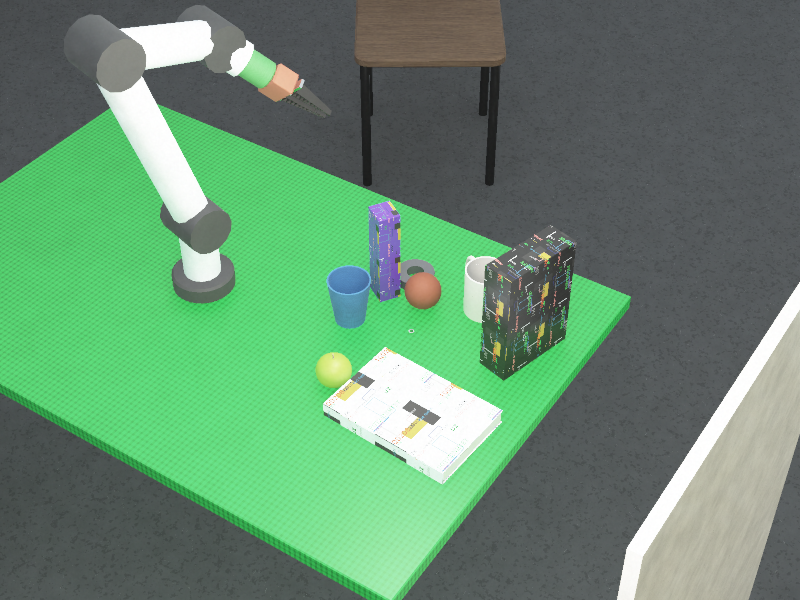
[INFO] point-to-point distance the cup at pixel (x=349, y=295)–the ball at pixel (x=423, y=290): 0.5ft
[INFO] true width of the cup at pixel (x=349, y=295): 0.2ft
[INFO] width across the ball: 0.2ft
[INFO] longest extent of the cup at pixel (x=349, y=295): 0.4ft
